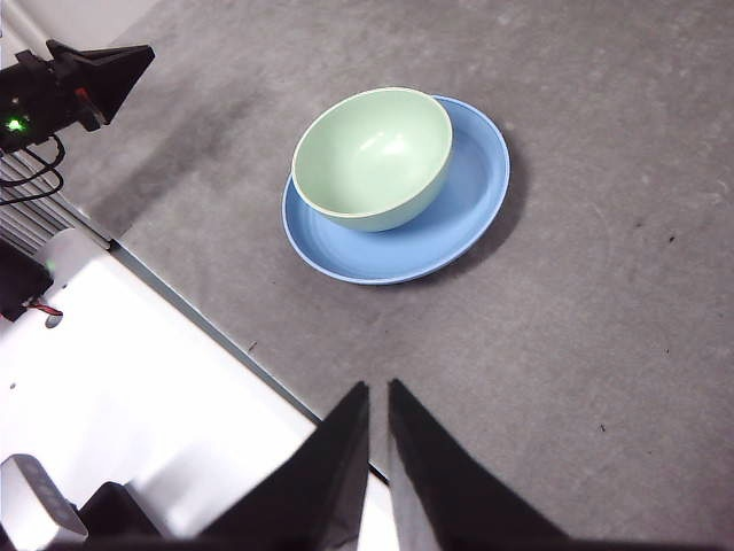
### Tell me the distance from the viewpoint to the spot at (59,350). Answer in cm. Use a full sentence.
The spot at (59,350) sits 47.8 centimetres from the camera.

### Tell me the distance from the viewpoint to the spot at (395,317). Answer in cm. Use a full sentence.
The spot at (395,317) sits 40.2 centimetres from the camera.

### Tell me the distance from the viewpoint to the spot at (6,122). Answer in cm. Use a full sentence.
The spot at (6,122) sits 42.0 centimetres from the camera.

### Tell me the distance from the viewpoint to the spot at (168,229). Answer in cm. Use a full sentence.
The spot at (168,229) sits 52.2 centimetres from the camera.

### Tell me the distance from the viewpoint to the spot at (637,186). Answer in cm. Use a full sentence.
The spot at (637,186) sits 39.8 centimetres from the camera.

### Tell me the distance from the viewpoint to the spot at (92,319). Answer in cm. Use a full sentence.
The spot at (92,319) sits 48.7 centimetres from the camera.

